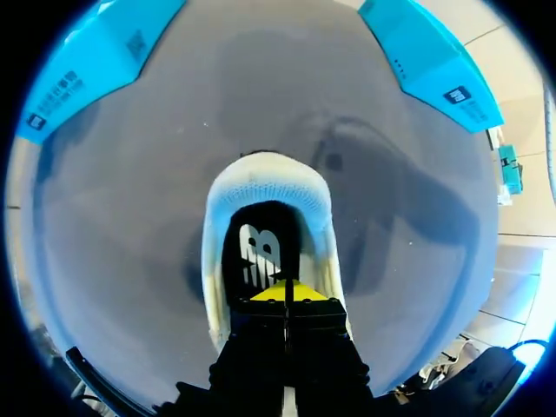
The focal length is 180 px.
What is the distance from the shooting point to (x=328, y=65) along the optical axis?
7.29 inches

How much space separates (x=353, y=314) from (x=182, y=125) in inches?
11.32

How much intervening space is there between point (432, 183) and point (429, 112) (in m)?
0.153

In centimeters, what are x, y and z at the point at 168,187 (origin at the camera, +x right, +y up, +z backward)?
(-11.6, 2.6, -14.7)

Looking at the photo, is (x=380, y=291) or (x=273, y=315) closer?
(x=273, y=315)

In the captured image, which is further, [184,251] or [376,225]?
[376,225]

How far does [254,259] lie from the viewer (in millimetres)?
113

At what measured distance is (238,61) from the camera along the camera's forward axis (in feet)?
0.520

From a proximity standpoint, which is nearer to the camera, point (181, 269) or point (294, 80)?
point (181, 269)

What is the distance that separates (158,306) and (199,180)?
145 millimetres

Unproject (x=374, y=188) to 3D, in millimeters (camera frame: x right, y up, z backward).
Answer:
(99, 30, -196)

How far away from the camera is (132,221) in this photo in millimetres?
137

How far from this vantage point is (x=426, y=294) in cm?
22.7

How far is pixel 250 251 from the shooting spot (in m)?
0.113

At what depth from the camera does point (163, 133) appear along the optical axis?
14.3cm

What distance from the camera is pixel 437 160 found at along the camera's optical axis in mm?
231

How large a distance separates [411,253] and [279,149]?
22.0 cm
